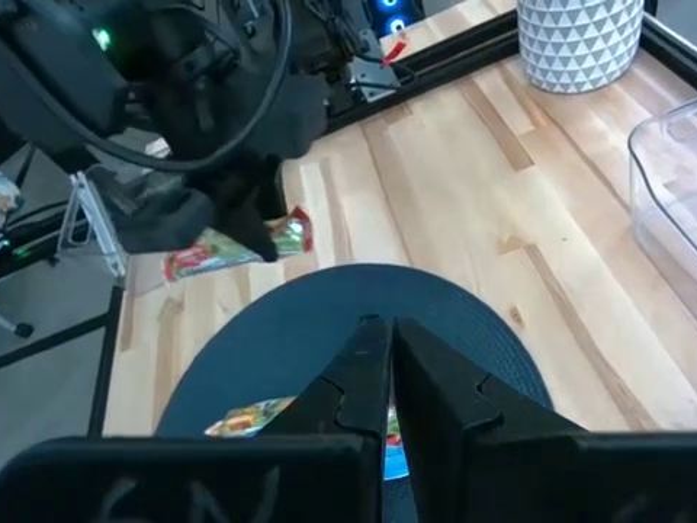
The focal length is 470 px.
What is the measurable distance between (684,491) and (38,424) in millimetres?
2072

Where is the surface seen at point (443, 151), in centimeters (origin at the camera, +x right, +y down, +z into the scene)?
(11.6, -13.4, 57.4)

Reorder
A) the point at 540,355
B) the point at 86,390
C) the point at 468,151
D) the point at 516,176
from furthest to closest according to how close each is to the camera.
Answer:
the point at 86,390, the point at 468,151, the point at 516,176, the point at 540,355

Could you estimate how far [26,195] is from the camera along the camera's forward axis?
2.783 meters

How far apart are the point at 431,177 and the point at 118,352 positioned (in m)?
0.430

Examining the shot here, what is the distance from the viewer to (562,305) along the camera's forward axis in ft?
1.355

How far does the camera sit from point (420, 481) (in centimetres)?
8.2

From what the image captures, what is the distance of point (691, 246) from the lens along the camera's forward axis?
15.74 inches

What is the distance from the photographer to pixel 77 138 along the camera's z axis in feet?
0.699

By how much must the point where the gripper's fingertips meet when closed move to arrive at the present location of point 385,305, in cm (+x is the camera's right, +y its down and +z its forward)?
(2.5, 2.6, 36.4)

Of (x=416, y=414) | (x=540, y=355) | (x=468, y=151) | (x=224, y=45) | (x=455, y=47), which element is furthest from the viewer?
(x=455, y=47)

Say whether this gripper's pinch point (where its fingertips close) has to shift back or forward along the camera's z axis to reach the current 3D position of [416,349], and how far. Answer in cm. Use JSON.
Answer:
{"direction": "back", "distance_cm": 2.3}

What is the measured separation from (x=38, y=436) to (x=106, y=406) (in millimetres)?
1452

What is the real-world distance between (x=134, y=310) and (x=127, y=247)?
0.370m

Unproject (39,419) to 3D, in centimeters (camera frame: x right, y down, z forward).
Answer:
(-110.6, 56.5, 169.7)

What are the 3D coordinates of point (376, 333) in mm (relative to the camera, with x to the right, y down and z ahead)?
(6, 14, 94)

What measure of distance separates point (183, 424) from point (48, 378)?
1.671 meters

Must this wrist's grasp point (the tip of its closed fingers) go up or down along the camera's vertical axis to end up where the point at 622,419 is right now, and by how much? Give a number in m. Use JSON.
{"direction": "down", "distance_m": 0.099}

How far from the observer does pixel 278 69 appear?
0.265 meters

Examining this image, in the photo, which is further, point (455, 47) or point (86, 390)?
point (86, 390)

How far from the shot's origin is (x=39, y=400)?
5.742ft

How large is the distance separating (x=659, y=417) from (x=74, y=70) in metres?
0.418

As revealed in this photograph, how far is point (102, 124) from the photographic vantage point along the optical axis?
21.1cm

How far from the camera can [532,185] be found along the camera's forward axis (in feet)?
1.638

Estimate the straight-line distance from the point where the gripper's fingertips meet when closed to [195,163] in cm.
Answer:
20.6

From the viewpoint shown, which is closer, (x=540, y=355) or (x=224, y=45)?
(x=224, y=45)

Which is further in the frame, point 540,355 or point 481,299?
point 481,299
